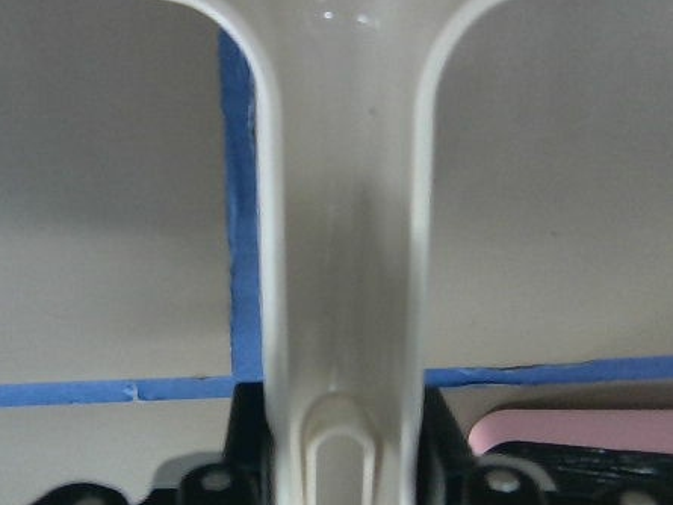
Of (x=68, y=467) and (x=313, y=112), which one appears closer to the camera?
(x=313, y=112)

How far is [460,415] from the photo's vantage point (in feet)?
0.80

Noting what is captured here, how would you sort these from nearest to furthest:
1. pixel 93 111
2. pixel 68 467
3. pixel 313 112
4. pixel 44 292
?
pixel 313 112 < pixel 93 111 < pixel 44 292 < pixel 68 467

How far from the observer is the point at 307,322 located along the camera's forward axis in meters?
0.15

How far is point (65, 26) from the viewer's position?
0.18 metres

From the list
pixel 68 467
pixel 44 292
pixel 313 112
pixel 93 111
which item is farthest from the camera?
pixel 68 467

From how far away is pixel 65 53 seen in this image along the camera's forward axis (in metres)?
0.18

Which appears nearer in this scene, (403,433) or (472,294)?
(403,433)

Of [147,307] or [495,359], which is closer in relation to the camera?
[147,307]

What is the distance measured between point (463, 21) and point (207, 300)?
0.377ft

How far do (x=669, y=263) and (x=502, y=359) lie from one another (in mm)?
59

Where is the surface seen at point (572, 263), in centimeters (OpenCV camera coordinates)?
(7.3, 0.4, 22.4)

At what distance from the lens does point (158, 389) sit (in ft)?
0.75

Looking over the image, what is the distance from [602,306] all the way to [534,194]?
48 mm

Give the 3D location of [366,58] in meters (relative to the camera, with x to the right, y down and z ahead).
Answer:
(0.006, -0.039, 0.144)

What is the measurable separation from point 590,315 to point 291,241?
128 mm

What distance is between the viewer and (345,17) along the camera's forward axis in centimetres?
14.3

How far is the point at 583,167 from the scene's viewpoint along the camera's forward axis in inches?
8.29

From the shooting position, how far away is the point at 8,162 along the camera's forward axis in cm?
19.0

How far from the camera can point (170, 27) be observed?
0.18 m

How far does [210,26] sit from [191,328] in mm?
92

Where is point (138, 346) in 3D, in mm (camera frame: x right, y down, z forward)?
(-63, 30, 219)

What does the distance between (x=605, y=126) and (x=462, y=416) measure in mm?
106
